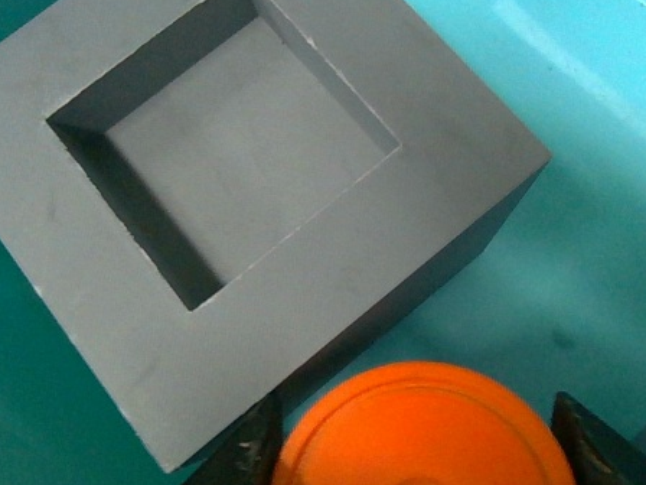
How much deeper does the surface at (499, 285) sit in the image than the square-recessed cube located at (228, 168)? 5.6 cm
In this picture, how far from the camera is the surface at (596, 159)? 18.5 cm
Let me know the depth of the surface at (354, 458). 8.1 cm
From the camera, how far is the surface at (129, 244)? 10.9 cm
